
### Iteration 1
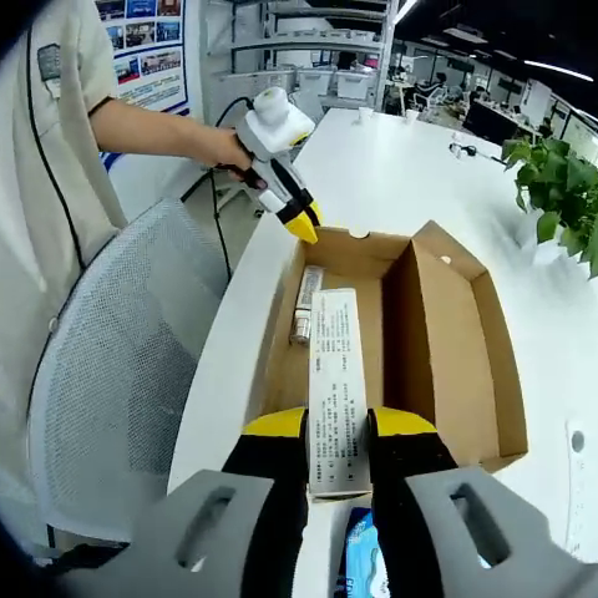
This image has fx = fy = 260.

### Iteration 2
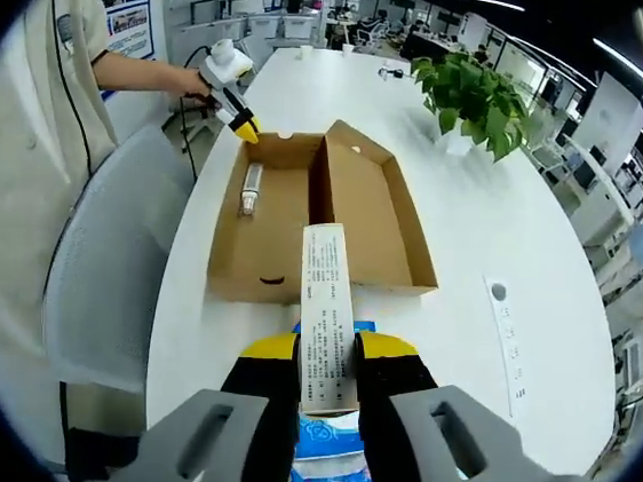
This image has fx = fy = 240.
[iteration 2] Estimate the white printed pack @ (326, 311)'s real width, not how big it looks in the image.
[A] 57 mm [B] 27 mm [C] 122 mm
B
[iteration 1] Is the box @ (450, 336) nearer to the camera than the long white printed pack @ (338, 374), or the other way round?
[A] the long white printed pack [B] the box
A
